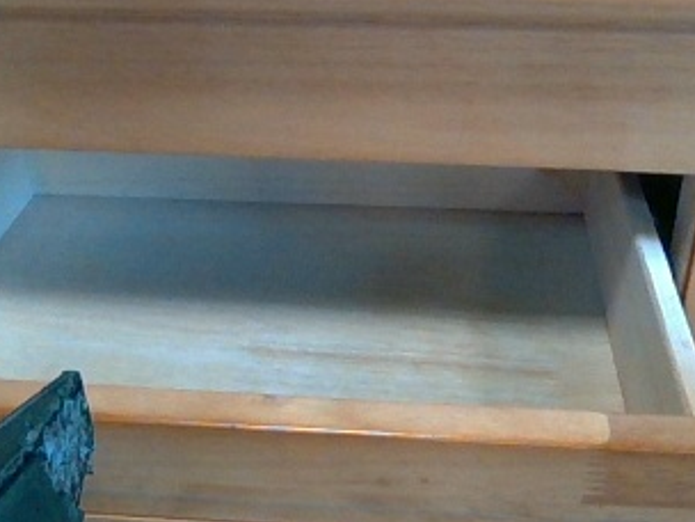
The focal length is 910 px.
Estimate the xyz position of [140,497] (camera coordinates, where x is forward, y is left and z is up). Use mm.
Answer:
(279, 62, -70)

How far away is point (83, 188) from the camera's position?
56.6cm

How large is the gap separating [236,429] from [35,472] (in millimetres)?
174

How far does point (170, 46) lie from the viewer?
0.345 m

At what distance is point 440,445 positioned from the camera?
254mm

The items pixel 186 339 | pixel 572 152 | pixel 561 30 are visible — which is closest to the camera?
pixel 561 30

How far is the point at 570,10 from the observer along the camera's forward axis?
311 millimetres

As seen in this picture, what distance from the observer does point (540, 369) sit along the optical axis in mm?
431

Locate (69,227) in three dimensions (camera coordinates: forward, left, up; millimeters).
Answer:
(539, 163, 20)

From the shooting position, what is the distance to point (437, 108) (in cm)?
35.1

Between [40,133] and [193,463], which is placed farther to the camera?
[40,133]

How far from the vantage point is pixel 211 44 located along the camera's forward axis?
0.343m

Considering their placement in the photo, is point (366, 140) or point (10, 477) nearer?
point (10, 477)

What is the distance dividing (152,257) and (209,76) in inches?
7.26

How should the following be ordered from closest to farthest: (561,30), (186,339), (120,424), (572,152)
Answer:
(120,424), (561,30), (572,152), (186,339)

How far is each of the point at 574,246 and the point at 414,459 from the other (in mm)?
283

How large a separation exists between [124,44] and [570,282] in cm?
26.4

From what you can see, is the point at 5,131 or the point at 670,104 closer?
the point at 670,104

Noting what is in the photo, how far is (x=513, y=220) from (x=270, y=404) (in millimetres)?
302

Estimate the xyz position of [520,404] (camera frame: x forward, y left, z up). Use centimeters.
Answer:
(41.3, -7.8, -6.4)

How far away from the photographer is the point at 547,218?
0.536 meters

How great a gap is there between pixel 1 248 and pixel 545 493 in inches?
14.58

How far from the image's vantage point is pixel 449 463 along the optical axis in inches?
10.15
